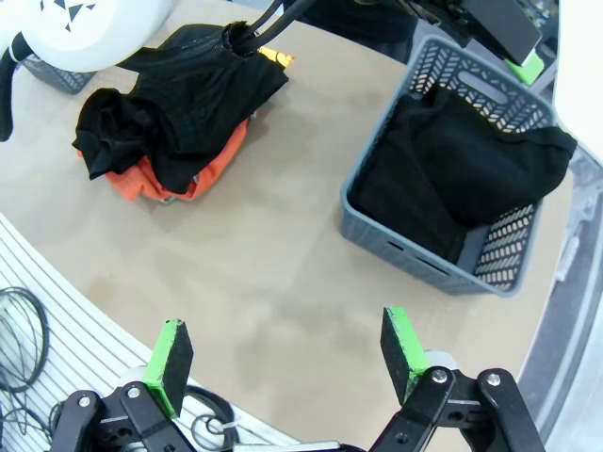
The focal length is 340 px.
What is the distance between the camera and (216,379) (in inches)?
16.18

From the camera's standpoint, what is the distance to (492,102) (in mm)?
439

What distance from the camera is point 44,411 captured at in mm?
506

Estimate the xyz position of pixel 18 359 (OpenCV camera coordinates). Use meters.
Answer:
(-0.624, 0.274, 0.530)

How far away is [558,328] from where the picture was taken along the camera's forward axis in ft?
4.178

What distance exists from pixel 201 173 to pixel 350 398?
35.2 cm

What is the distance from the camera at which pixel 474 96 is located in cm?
45.3

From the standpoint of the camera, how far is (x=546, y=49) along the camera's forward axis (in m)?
1.572

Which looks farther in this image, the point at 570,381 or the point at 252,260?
the point at 570,381

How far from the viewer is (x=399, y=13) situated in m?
0.606

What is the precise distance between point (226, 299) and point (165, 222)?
142 mm

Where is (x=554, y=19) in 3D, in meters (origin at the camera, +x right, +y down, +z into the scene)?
(1.464, -1.250, 1.290)

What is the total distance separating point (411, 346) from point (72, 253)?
51.9 cm

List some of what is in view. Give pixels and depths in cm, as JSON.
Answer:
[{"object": "orange T-shirt", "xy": [141, 180], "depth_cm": 39.7}, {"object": "grey basket", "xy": [415, 259], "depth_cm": 37.4}]

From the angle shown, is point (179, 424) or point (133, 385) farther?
point (179, 424)

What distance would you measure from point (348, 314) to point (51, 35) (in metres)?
0.421

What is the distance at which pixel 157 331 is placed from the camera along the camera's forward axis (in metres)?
0.425

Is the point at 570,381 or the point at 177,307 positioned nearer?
the point at 177,307
